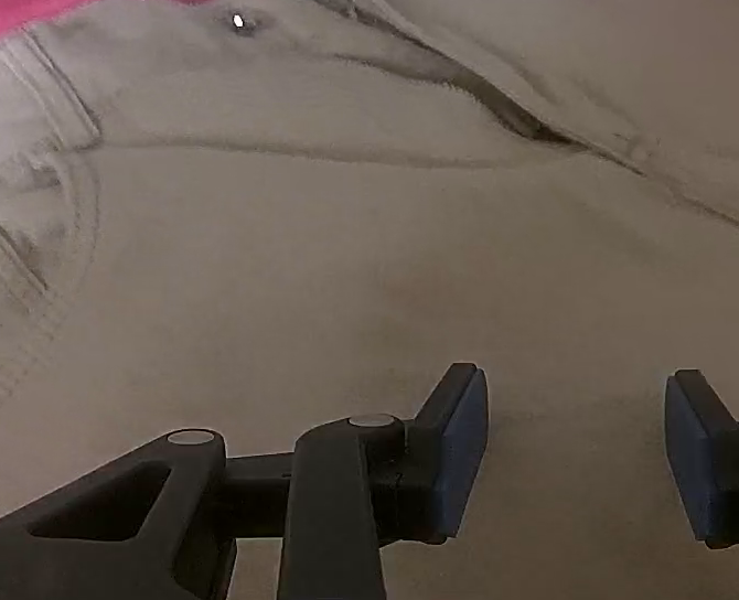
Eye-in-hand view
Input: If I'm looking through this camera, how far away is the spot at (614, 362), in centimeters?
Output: It's roughly 18.5cm from the lens.
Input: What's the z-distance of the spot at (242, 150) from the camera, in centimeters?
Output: Maybe 22.4cm.
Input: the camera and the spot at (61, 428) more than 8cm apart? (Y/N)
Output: Y
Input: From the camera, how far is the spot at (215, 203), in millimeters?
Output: It's roughly 210mm from the lens.
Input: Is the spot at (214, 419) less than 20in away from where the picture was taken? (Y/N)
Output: Y
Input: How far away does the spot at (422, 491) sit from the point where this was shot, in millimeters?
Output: Maybe 103mm.
